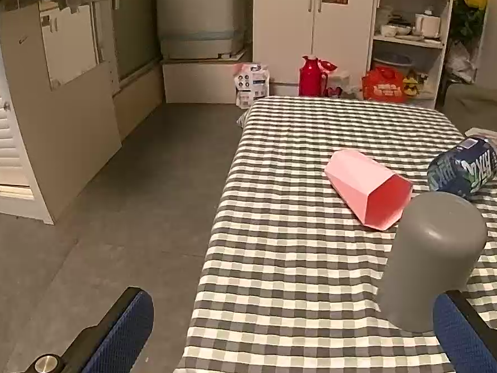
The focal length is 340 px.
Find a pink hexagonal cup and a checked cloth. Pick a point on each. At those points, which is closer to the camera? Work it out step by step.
Pink hexagonal cup: pixel (377, 193), depth: about 33.8 cm
Checked cloth: pixel (291, 347), depth: about 25.1 cm
Compare the depths: 25.1 < 33.8
Closer: checked cloth
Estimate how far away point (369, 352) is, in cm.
24.6
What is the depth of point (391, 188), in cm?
34.6
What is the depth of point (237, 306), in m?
0.281
